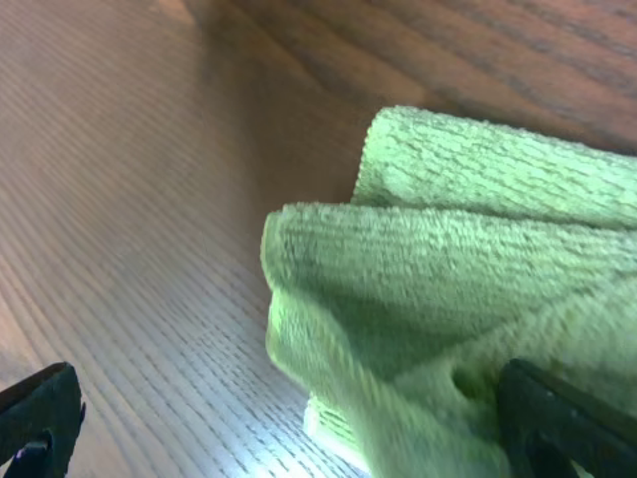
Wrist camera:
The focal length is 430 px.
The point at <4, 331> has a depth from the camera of 21 cm.
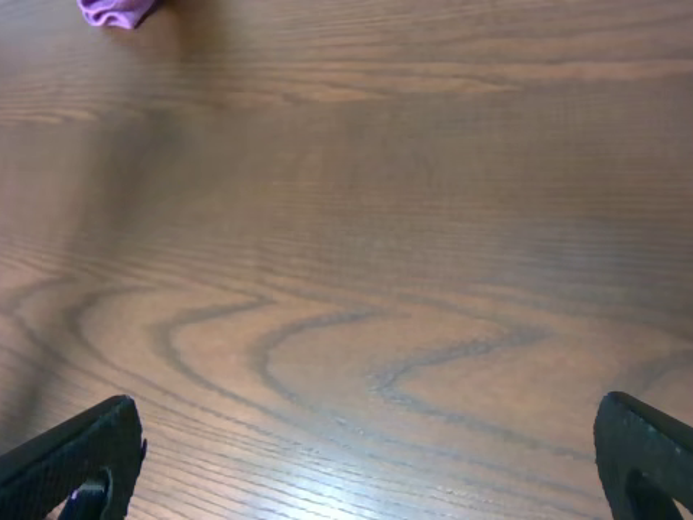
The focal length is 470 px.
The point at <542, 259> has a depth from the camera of 29 cm.
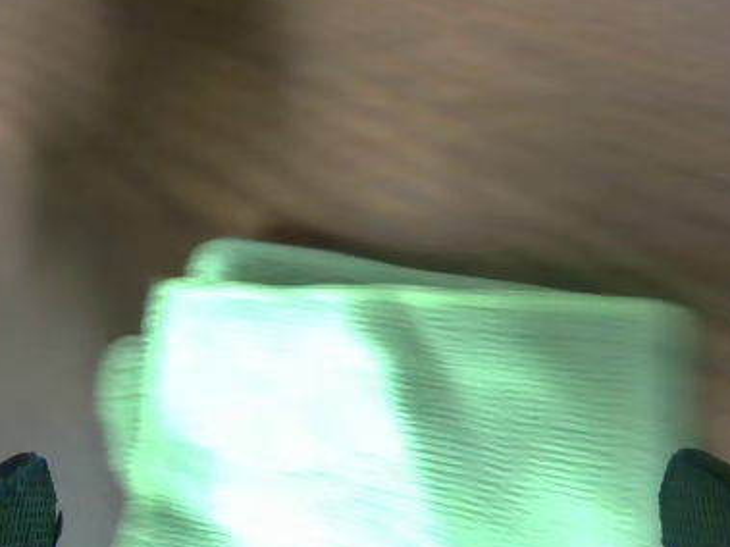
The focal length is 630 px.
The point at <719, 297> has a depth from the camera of 19 cm.
